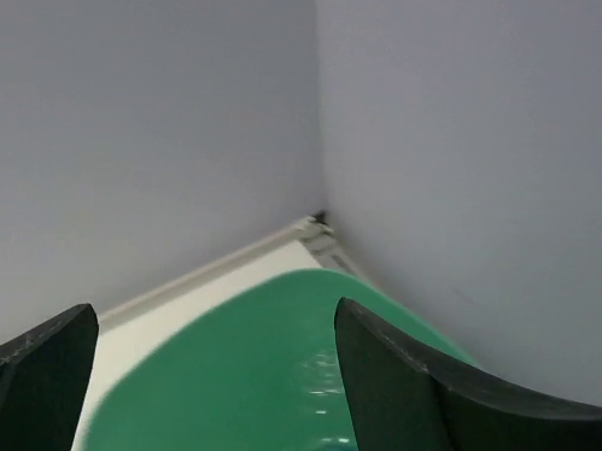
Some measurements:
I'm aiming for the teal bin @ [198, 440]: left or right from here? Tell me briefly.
Relative to the gripper, the teal bin @ [198, 440] is on the left.
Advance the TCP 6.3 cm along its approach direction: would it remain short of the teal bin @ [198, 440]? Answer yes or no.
No
